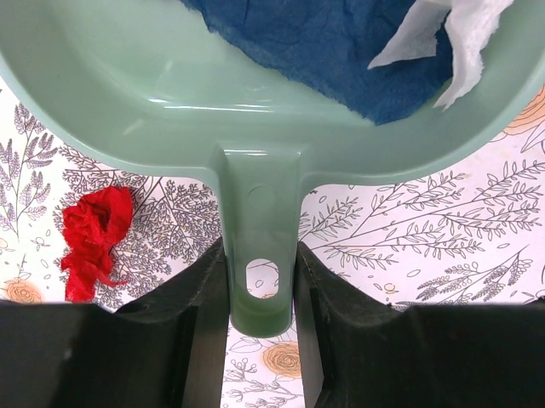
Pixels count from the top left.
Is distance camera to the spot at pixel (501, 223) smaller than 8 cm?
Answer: nope
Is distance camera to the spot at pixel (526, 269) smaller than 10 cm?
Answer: nope
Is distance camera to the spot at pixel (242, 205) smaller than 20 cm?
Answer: yep
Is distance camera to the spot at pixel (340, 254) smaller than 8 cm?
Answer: nope
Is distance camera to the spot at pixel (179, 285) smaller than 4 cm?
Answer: nope
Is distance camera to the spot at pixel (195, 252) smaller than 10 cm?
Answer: nope
